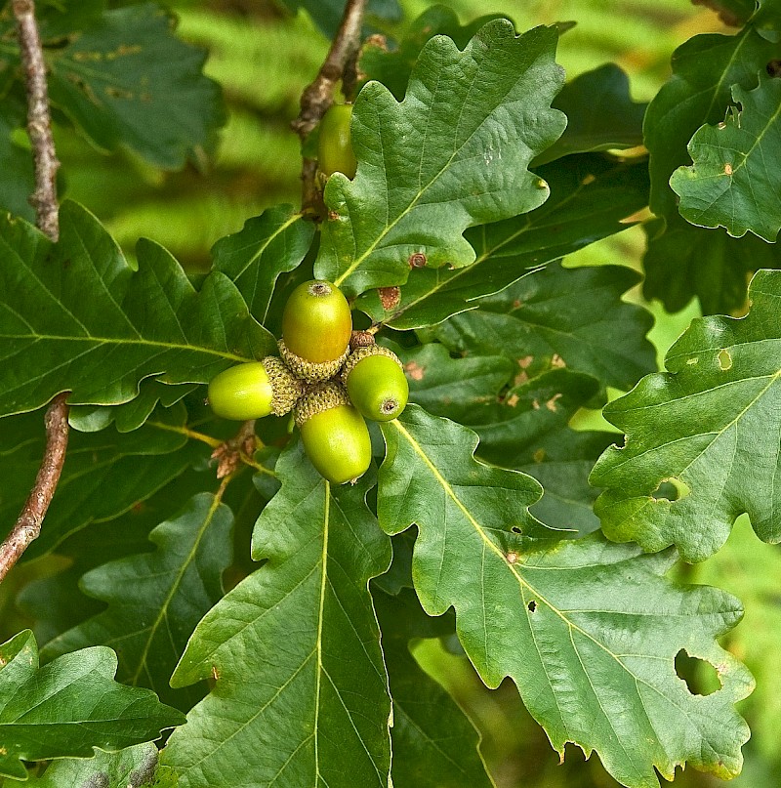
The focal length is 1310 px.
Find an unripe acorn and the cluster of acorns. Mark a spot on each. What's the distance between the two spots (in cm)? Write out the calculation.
Unripe acorn: at (334, 434), depth ≈ 28.3 cm
Cluster of acorns: at (318, 383), depth ≈ 29.4 cm
Difference across the image ≈ 1.2 cm
Depth difference = 29.4 − 28.3 = 1.1 cm
Distance = √(difference across the image² + depth difference²) = √(1.2² + 1.1²) = 1.6 cm
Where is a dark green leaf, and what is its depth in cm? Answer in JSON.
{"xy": [522, 241], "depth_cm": 31.8}
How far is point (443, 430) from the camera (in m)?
0.30
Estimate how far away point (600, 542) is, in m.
0.29
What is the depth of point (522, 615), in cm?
28.9
